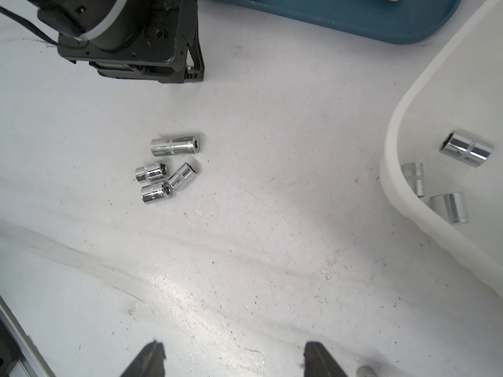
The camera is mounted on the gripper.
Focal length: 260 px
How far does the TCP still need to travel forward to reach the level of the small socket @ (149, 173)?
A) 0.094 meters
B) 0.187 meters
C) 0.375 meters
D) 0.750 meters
B
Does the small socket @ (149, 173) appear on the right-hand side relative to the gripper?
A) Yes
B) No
B
